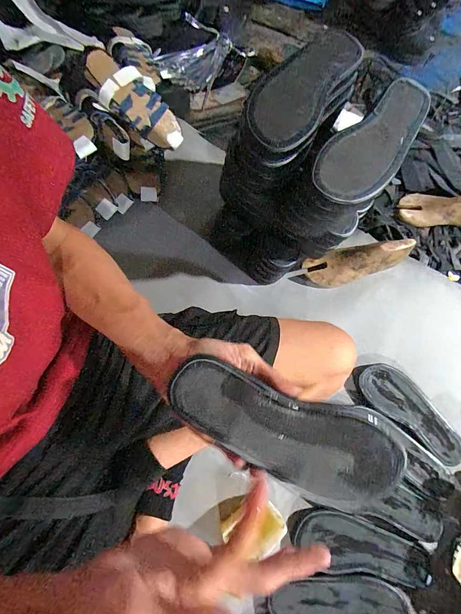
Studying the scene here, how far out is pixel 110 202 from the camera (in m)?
0.693

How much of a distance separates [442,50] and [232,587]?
5.364 feet

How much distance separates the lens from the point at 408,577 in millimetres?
532

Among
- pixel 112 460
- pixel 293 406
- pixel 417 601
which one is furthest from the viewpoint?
pixel 417 601

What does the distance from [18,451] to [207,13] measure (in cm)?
137.2

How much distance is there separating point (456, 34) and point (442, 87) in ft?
0.793

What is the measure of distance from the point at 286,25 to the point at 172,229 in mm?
887

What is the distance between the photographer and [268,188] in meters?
0.686

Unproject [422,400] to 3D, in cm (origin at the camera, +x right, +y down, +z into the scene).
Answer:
(38.4, 18.7, 63.0)

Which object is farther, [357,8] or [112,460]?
[357,8]

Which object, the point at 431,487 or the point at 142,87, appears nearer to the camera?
the point at 431,487

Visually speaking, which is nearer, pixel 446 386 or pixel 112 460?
pixel 112 460

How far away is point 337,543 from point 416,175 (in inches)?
33.75

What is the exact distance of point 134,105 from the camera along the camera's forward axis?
0.661 m

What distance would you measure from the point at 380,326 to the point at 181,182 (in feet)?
1.791

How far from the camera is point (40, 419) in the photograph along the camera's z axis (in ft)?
1.206

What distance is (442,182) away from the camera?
33.08 inches

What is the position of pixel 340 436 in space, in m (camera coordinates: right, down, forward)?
(0.105, 0.124, 0.301)

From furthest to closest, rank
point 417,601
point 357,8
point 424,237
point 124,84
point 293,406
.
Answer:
point 357,8, point 424,237, point 124,84, point 417,601, point 293,406

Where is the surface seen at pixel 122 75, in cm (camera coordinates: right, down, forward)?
(-21.7, -46.5, 63.5)

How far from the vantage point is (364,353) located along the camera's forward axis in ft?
2.190

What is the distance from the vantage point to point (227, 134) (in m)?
0.772

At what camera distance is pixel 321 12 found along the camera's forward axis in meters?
1.000
